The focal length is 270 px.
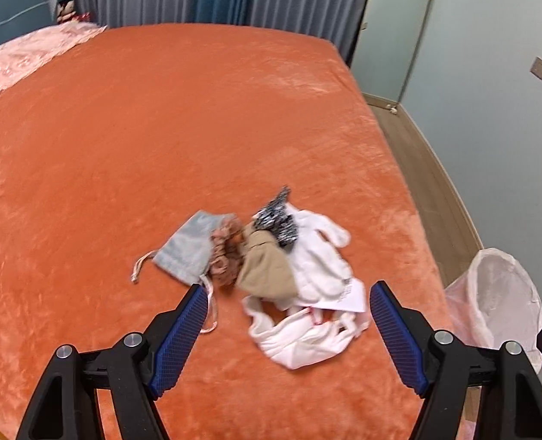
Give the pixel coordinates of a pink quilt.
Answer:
[2,72]

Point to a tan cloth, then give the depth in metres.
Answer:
[267,268], 0.261 metres

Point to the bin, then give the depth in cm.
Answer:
[497, 304], 38.3 cm

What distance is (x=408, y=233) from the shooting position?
0.385 meters

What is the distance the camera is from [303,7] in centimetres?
138.6

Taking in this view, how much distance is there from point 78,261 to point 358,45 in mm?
2092

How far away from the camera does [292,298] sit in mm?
266

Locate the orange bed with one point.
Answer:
(157, 128)

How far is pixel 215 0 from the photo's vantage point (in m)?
1.338

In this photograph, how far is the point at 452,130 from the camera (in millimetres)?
1232

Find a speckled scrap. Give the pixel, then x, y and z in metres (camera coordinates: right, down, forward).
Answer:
(275,218), at (0.006, -0.001, 0.304)

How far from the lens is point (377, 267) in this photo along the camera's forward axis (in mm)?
335

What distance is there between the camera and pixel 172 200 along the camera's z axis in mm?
361

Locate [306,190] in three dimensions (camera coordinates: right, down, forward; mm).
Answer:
(55, -45, 409)

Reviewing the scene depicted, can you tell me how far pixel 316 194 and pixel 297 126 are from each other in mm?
196

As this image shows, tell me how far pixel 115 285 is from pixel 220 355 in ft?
0.486

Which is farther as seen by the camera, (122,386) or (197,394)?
(197,394)

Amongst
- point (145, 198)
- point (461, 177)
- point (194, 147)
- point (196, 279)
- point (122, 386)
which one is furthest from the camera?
point (461, 177)

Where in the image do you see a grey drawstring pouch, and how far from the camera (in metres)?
(192,251), 0.297 metres

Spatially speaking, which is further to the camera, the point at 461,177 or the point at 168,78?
the point at 461,177

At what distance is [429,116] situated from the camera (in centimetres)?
145.5

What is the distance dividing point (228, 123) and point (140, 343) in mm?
489

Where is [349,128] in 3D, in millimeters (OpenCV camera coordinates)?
(177, -209, 559)
